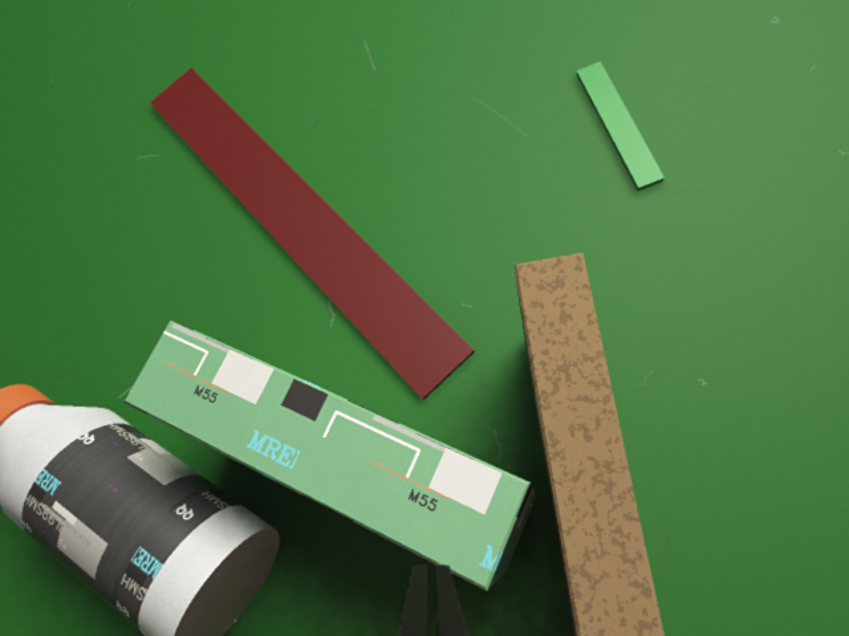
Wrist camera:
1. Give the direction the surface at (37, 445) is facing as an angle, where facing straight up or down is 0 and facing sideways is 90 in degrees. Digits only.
17
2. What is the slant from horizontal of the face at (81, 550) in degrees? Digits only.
24
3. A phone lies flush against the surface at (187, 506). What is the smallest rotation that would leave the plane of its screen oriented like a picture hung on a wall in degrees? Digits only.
40
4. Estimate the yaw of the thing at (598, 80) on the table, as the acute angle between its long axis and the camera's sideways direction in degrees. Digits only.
72
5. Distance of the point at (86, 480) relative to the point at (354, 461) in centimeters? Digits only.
10.7
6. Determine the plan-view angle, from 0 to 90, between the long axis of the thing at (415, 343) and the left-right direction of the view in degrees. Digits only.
48
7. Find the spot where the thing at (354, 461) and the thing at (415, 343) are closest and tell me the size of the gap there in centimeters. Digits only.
1.6
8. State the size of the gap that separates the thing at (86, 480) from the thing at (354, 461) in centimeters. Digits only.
1.6
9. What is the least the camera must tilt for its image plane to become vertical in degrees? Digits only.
69
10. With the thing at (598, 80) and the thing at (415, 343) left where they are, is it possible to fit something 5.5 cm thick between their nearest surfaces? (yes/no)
yes
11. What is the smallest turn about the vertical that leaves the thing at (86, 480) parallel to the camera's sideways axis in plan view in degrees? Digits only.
31
